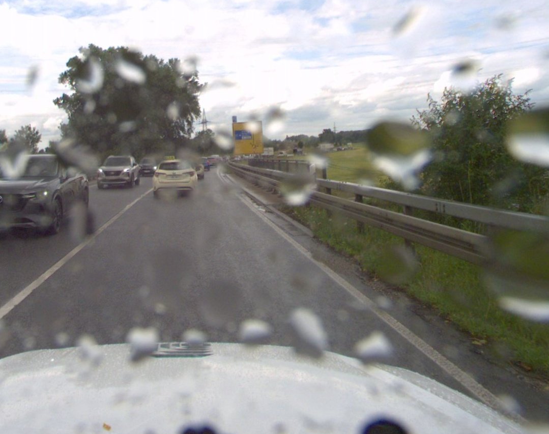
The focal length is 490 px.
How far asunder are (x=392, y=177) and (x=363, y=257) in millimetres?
4999

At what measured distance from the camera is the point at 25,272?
628cm

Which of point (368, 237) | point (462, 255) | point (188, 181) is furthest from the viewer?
point (188, 181)

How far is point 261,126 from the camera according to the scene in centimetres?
6860

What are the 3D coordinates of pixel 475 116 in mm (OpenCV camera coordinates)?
(3445, -1803, 9657)

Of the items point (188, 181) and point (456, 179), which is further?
point (188, 181)

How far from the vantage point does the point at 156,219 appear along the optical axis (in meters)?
11.9

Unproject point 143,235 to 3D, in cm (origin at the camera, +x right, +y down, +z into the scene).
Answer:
(-260, 38, 952)

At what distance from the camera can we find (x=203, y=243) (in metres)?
8.71

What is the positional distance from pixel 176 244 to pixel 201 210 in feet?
17.1

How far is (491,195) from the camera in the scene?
34.3 feet

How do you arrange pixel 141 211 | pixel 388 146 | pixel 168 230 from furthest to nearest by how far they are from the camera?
pixel 141 211
pixel 388 146
pixel 168 230

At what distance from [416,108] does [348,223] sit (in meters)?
3.20

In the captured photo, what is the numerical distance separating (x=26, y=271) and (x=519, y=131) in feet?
27.3

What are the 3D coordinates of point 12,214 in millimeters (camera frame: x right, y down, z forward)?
(-5475, 18, 9531)

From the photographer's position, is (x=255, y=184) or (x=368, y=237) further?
(x=255, y=184)

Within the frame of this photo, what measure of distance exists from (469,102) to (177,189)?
36.2 ft

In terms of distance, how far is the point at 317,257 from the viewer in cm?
784

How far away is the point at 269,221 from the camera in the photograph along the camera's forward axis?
458 inches

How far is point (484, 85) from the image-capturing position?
9520mm

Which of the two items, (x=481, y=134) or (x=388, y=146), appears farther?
(x=388, y=146)

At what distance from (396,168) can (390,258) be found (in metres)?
4.73

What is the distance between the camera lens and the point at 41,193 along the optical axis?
965 centimetres
